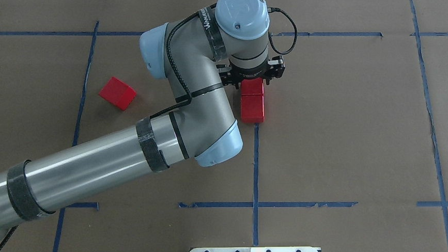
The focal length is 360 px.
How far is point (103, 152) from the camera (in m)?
0.490
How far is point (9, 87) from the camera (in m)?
0.841
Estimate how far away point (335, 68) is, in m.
0.866
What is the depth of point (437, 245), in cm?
73.2
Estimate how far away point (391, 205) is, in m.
0.758
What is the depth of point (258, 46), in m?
0.576
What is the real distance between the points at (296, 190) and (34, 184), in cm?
48.2
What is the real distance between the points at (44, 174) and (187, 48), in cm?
24.9
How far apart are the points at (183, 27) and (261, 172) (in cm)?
39.6
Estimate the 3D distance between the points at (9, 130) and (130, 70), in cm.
28.8
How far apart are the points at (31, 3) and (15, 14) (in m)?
0.047
